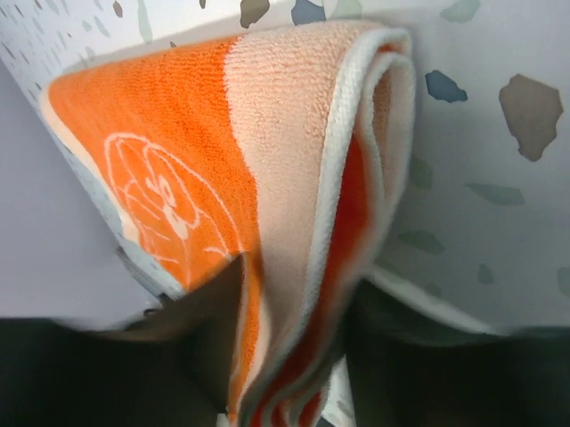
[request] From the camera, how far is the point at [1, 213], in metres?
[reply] 0.568 metres
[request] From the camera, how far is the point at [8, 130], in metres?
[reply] 0.545 metres
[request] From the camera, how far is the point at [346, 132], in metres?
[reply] 0.085 metres
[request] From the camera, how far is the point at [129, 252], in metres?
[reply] 0.635 metres
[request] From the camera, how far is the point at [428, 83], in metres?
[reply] 0.093 metres
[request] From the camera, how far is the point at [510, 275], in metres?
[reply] 0.108 metres
